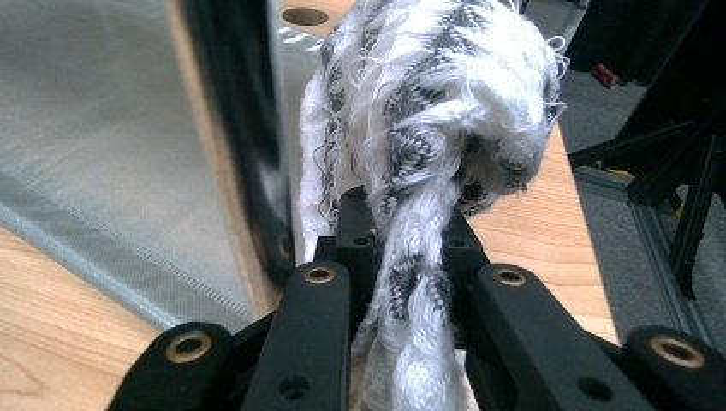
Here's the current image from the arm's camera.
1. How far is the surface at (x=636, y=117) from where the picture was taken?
42.1 in
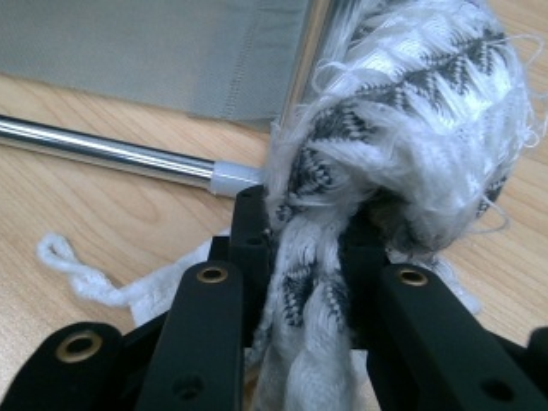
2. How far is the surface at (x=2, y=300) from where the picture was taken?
3.9 in
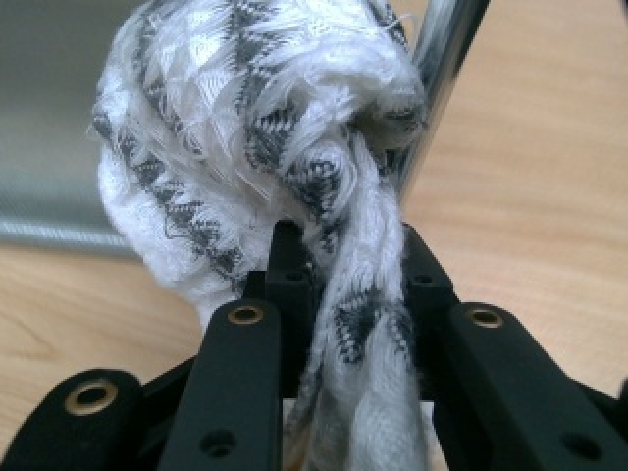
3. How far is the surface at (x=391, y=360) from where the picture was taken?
2.9 in
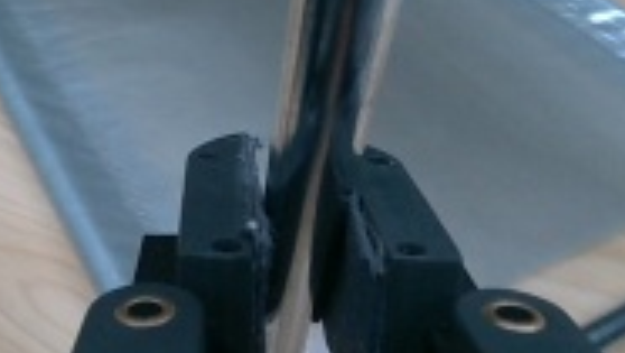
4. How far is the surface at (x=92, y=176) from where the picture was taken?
9.2 in
